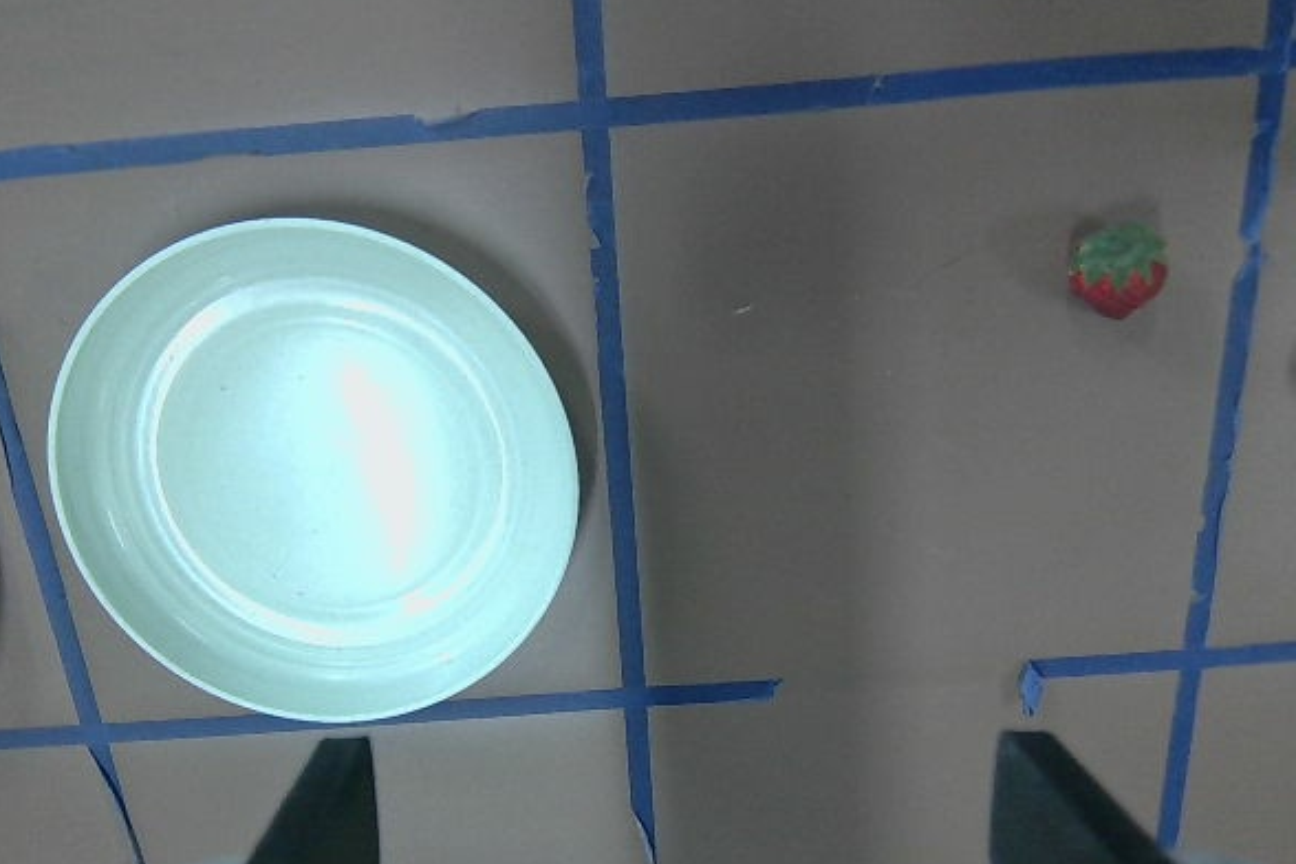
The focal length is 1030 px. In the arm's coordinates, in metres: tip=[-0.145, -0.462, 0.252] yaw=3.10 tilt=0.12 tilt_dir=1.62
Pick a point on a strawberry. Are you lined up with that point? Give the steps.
Strawberry: pixel (1116, 263)
Spot straight below the gripper: (643, 397)
Offset right in the image: about 0.163 m
Offset up in the image: about 0.050 m
Image right, in the arm's axes = (cos(yaw), sin(yaw)) = (cos(3.10), sin(3.10)) = (-0.999, 0.042)
Image up, in the arm's axes = (-sin(yaw), cos(yaw)) = (-0.042, -0.999)
Move = offset right * image right + offset up * image up = 0.163 * (-0.999, 0.042) + 0.050 * (-0.042, -0.999) = (-0.165, -0.043) m
Goal = tip + move = (-0.145, -0.462) + (-0.165, -0.043) = (-0.310, -0.505) m
Length of the move = sqrt((-0.165)^2 + (-0.043)^2) = 0.171 m
Lined up (within 0.02 m)? 0.171 >= 0.02, so no
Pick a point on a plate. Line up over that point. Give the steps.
Plate: pixel (314, 457)
Spot straight below the gripper: (643, 397)
Offset right in the image: about -0.128 m
Offset up in the image: about -0.019 m
Image right, in the arm's axes = (cos(yaw), sin(yaw)) = (cos(3.10), sin(3.10)) = (-0.999, 0.042)
Image up, in the arm's axes = (-sin(yaw), cos(yaw)) = (-0.042, -0.999)
Move = offset right * image right + offset up * image up = -0.128 * (-0.999, 0.042) + (-0.019) * (-0.042, -0.999) = (0.129, 0.014) m
Goal = tip + move = (-0.145, -0.462) + (0.129, 0.014) = (-0.016, -0.448) m
Length of the move = sqrt(0.129^2 + 0.014^2) = 0.130 m
Lined up to begin with (within 0.02 m)? 0.130 >= 0.02, so no
